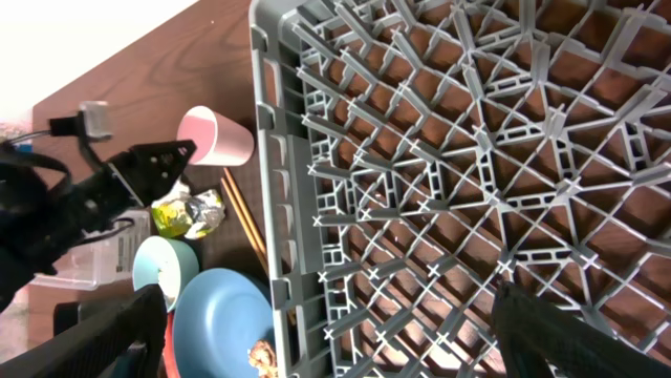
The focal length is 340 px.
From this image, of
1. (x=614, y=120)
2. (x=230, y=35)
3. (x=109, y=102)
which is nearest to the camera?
(x=614, y=120)

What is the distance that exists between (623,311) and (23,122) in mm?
1272

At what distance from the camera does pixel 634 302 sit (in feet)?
0.893

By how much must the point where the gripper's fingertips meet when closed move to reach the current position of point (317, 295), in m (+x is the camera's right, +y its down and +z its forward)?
(-0.018, 0.093, 0.306)

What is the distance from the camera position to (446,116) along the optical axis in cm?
36.2

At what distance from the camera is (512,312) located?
3.13 inches

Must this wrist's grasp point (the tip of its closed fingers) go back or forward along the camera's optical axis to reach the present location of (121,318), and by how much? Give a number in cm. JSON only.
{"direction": "back", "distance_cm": 2.3}

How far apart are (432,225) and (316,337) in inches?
7.18

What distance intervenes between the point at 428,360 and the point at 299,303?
5.81 inches

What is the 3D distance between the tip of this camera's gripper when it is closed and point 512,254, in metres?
0.279

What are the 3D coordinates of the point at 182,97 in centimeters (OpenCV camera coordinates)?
(-26.4, -15.9, 59.9)

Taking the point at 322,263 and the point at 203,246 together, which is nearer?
the point at 322,263

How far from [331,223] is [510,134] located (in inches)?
7.75

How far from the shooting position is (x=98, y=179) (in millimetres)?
369

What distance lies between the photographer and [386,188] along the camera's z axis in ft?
1.252

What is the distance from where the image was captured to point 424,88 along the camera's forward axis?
1.233 ft

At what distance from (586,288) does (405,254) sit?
161 millimetres

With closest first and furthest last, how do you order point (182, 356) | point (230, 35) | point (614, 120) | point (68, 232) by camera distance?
point (614, 120) → point (68, 232) → point (182, 356) → point (230, 35)

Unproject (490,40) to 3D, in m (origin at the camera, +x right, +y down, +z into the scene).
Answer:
(0.159, -0.147, 0.340)

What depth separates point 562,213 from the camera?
30.1cm

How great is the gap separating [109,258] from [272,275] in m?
0.349

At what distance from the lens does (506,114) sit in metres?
0.328

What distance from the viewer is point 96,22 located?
0.630 metres

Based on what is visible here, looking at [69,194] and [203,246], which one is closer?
[69,194]

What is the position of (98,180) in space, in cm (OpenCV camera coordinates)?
(-25.5, -0.8, 36.8)

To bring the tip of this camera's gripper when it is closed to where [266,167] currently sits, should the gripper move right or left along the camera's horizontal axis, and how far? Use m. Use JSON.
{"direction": "left", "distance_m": 0.070}

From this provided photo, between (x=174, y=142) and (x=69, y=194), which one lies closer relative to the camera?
(x=69, y=194)
